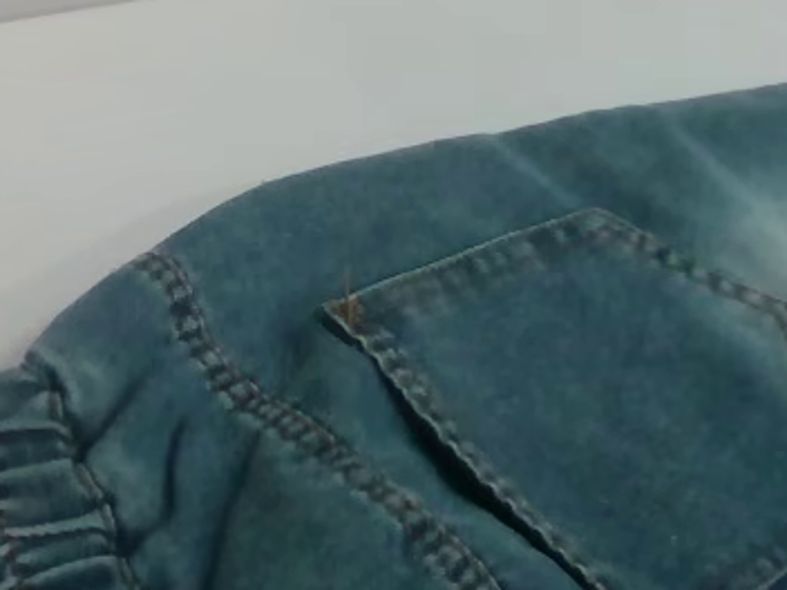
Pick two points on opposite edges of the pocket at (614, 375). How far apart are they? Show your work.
Physical span ≈ 13.3 cm
Endpoints: (503, 237), (776, 577)
Span in the image = √((776 − 503)² + (577 − 237)²) = 436 px
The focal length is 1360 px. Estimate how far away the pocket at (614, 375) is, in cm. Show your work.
Depth = focal length × physical span ÷ span in the image = 1360 × 13.3 ÷ 436 = 41.5 cm
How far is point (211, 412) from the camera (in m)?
0.349
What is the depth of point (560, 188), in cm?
45.4
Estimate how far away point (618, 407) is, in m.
0.401
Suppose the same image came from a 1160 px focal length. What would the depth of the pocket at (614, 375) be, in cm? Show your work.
Depth = focal length × physical span ÷ span in the image = 1160 × 13.3 ÷ 436 = 35.4 cm
